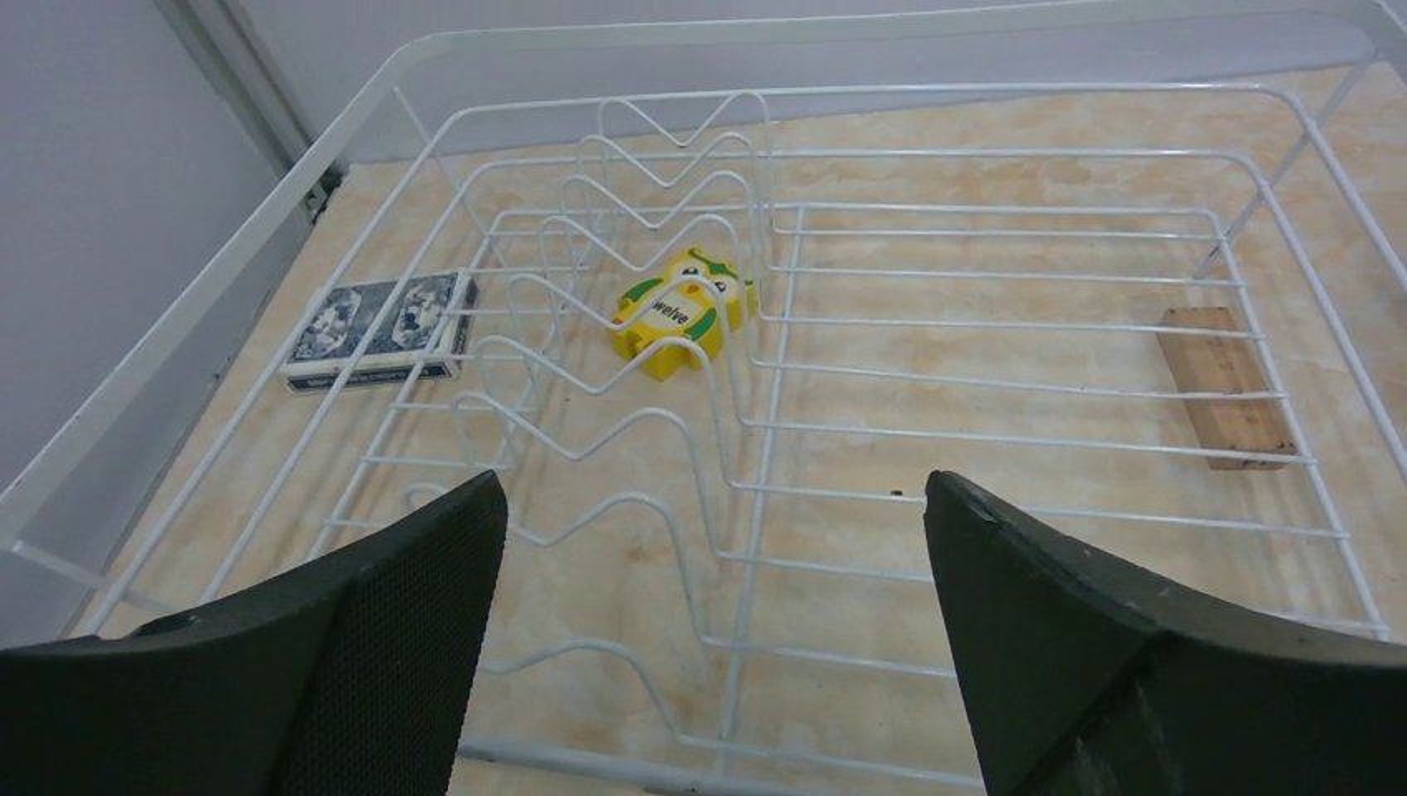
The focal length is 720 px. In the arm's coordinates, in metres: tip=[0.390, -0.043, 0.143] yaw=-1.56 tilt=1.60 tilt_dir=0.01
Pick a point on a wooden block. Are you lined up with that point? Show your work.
Wooden block: at (1213, 364)
Going straight down, the gripper lands at: (764, 701)
Error right in the image ≈ 0.194 m
Error up in the image ≈ 0.124 m
Image right, in the arm's axes = (cos(yaw), sin(yaw)) = (cos(-1.56), sin(-1.56)) = (0.011, -1.000)
Image up, in the arm's axes = (-sin(yaw), cos(yaw)) = (1.000, 0.011)
Move = error right × image right + error up × image up = 0.194 × (0.011, -1.000) + 0.124 × (1.000, 0.011) = (0.126, -0.193) m
New position = tip + move = (0.390, -0.043) + (0.126, -0.193) = (0.516, -0.236) m
Distance to move = √(0.126² + (-0.193)²) = 0.230 m
Lined up (within 0.02 m)? 0.230 ≥ 0.02, so no
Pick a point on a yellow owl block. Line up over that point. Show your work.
Yellow owl block: at (681, 315)
Going straight down, the gripper lands at: (764, 701)
Error right in the image ≈ -0.031 m
Error up in the image ≈ 0.171 m
Image right, in the arm's axes = (cos(yaw), sin(yaw)) = (cos(-1.56), sin(-1.56)) = (0.011, -1.000)
Image up, in the arm's axes = (-sin(yaw), cos(yaw)) = (1.000, 0.011)
Move = error right × image right + error up × image up = -0.031 × (0.011, -1.000) + 0.171 × (1.000, 0.011) = (0.171, 0.033) m
New position = tip + move = (0.390, -0.043) + (0.171, 0.033) = (0.561, -0.010) m
Distance to move = √(0.171² + 0.033²) = 0.174 m
Lined up before the move (within 0.02 m)? 0.174 ≥ 0.02, so no
